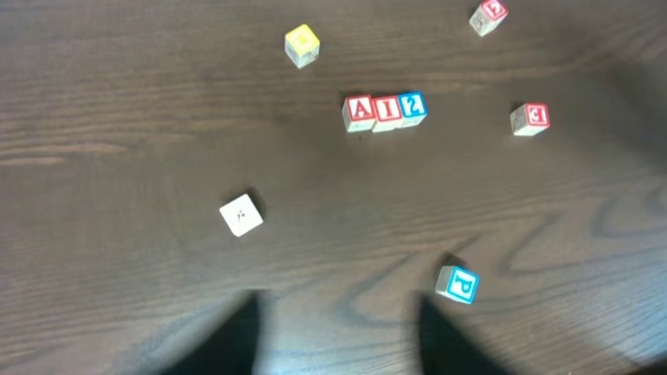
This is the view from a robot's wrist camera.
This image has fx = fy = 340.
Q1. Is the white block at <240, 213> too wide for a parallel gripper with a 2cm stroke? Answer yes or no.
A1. Yes

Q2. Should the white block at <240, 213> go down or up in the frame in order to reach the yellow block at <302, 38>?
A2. Up

